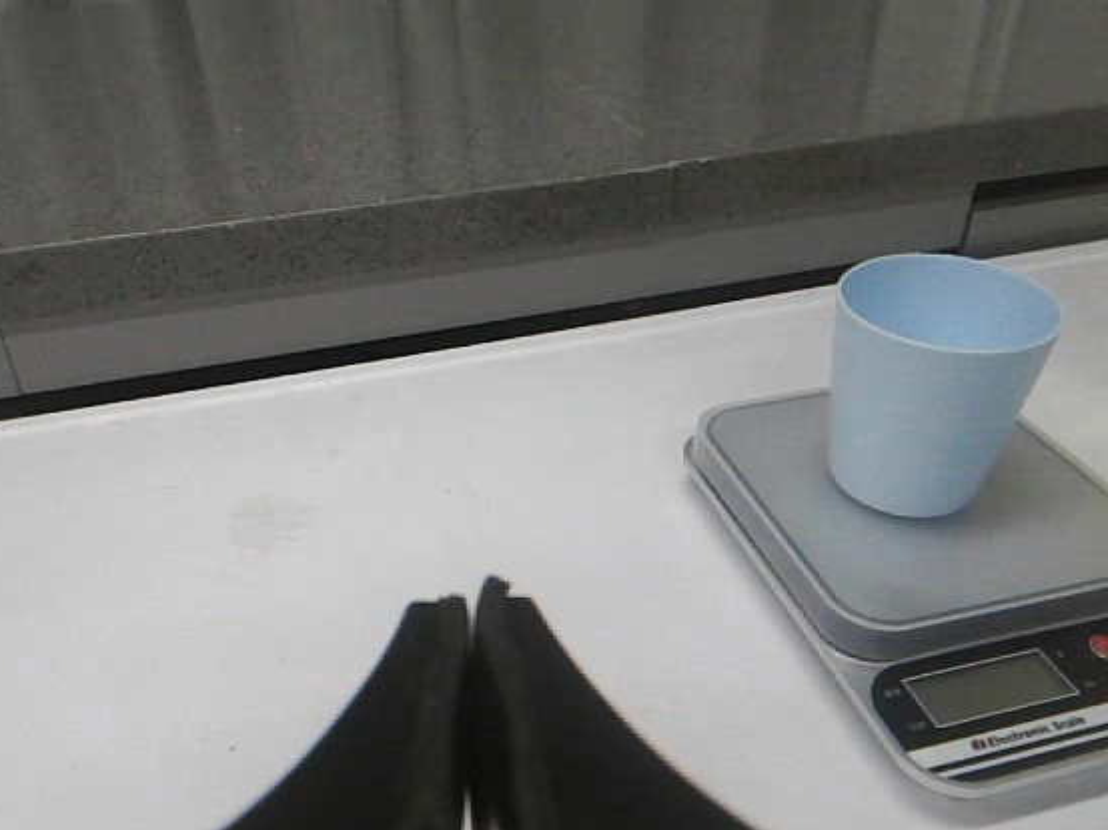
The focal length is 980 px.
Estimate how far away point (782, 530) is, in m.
0.389
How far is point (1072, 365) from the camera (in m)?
0.541
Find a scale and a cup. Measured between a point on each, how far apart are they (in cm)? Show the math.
Scale: pixel (958, 626), depth ≈ 35.1 cm
Cup: pixel (900, 385), depth ≈ 35.4 cm
Gap across the image ≈ 8.8 cm
Depth gap = 35.4 − 35.1 = 0.3 cm
Total distance = √(gap across the image² + depth gap²) = √(8.8² + 0.3²) = 8.8 cm
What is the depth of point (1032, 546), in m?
0.376
